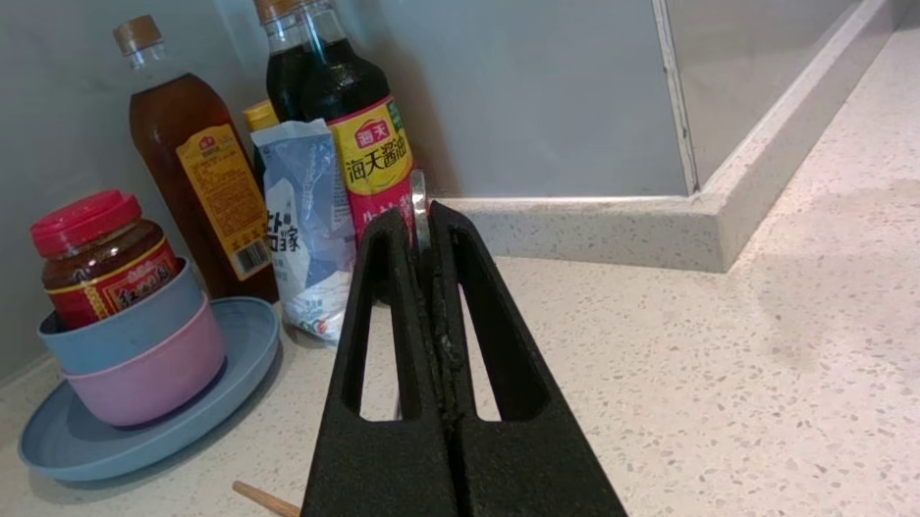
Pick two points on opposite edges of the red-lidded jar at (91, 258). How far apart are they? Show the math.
Real size: about 8.4 cm
Endpoints: (42, 282), (159, 227)
Apparent size = sqrt((159 - 42)^2 + (282 - 227)^2) = 129 px
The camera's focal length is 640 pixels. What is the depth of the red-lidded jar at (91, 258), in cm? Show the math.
Depth = focal length * real size / apparent size = 640 * 8.4 / 129 = 41.7 cm
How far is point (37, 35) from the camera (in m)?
0.54
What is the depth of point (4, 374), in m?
0.54
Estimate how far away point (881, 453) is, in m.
0.24
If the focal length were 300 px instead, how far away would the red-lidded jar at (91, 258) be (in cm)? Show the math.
Depth = focal length * real size / apparent size = 300 * 8.4 / 129 = 19.5 cm
